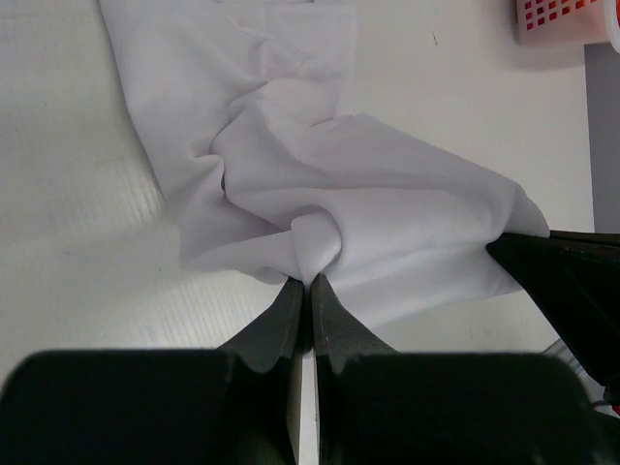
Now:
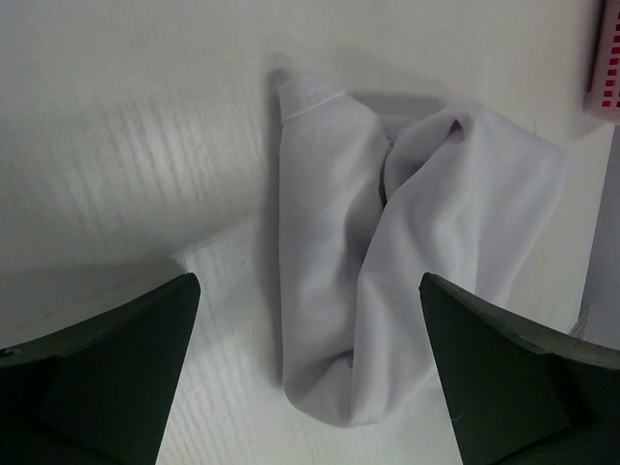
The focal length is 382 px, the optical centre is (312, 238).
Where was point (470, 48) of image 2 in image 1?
out of view
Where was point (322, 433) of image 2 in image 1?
[166, 259]
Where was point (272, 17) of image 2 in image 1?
out of view
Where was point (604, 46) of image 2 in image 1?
out of view
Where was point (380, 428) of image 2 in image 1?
[252, 295]
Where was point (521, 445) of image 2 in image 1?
on the gripper
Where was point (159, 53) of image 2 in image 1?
out of view
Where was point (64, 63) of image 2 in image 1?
out of view
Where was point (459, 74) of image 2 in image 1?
out of view
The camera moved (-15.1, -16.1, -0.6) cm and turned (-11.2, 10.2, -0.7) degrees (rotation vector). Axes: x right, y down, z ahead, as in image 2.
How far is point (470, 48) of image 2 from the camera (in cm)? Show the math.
Match in image 1: out of view, so can't triangulate
Estimated depth: about 24.5 cm
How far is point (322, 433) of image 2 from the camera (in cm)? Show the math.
Match in image 1: (166, 259)
Lens distortion: small
Without the rotation = (166, 259) rotated by (11.2, -10.2, 0.7) degrees = (80, 180)
Parallax in y = 180 - 433 = -253 px
Pixels from centre = 180 - 238 = -58 px
Depth = (focal length * move down - pixels from centre * move ahead) / parallax = (382 * (-16.1) - (-58) * (-0.6)) / (-253) = (-6150.2 - 34.8) / (-253) = -6185 / (-253) = 24.4 cm
